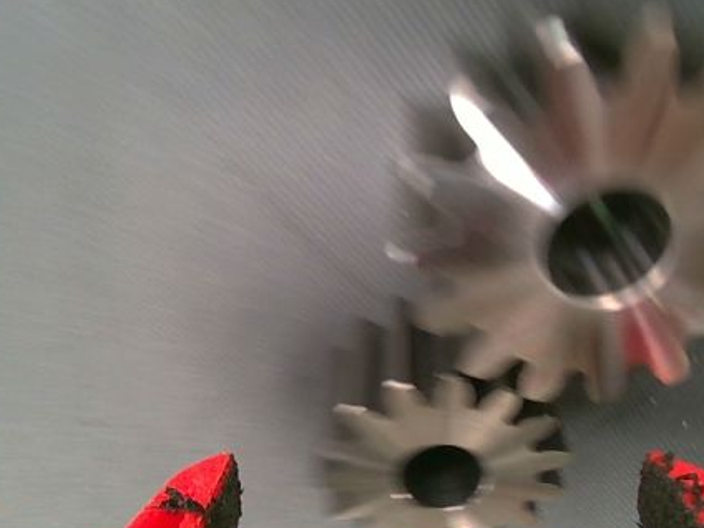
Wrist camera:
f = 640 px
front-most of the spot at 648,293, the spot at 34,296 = spot at 648,293
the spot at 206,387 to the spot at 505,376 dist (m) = 0.06
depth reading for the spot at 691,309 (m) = 0.08
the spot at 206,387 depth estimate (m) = 0.12
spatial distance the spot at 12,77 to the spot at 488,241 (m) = 0.07
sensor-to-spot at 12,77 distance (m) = 0.10
